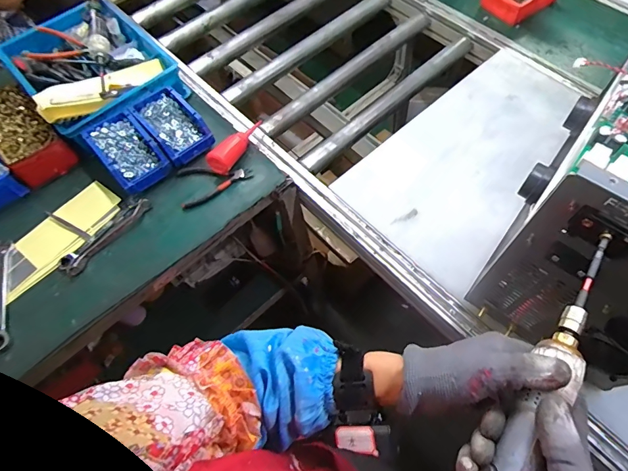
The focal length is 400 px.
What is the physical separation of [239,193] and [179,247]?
6.17 inches

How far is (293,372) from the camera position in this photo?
35.2cm

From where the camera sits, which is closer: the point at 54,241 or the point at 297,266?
the point at 54,241

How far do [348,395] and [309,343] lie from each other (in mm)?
59

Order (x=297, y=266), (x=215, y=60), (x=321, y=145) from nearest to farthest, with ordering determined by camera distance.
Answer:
(x=321, y=145), (x=215, y=60), (x=297, y=266)

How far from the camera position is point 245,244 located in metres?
1.24

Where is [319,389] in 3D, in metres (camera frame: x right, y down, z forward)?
(0.006, 0.138, 0.361)

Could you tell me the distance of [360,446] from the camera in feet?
1.20

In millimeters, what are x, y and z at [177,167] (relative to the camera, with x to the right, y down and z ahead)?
(-273, -138, 844)

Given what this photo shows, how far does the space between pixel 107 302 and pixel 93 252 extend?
0.359 feet

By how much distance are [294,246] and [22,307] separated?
59.2 centimetres

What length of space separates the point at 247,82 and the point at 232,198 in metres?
0.37

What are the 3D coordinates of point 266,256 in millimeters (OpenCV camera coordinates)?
(-137, 61, 1208)

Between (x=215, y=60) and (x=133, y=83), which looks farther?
(x=215, y=60)

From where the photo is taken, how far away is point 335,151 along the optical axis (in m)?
0.92

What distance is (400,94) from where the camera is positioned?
967mm

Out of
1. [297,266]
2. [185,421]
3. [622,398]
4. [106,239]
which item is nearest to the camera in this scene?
[185,421]

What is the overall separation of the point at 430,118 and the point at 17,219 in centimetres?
86.9

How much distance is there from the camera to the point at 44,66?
35.52 inches

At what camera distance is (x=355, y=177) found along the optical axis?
0.83 meters

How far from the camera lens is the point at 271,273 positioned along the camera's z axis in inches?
47.71

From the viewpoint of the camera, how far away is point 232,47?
108.4 centimetres
